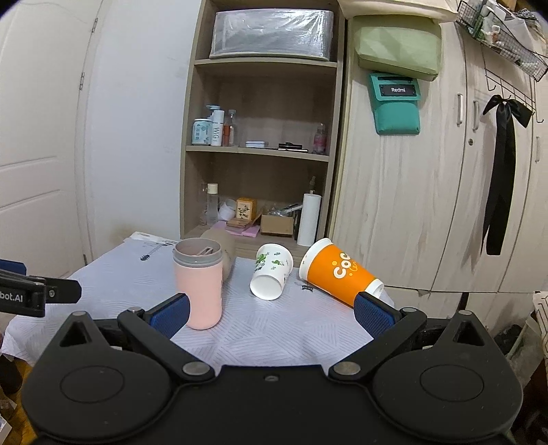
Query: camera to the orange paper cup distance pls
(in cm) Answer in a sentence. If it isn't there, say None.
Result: That's 39.7 cm.
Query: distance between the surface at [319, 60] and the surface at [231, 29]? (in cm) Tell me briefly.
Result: About 29.6 cm apart.
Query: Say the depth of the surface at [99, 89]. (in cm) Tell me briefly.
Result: Depth: 98.3 cm.
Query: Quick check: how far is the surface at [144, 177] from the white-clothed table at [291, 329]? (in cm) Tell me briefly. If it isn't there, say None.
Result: Looks like 114.6 cm.
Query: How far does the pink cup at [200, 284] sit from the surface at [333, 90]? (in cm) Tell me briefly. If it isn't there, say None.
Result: About 70.9 cm, straight-line.
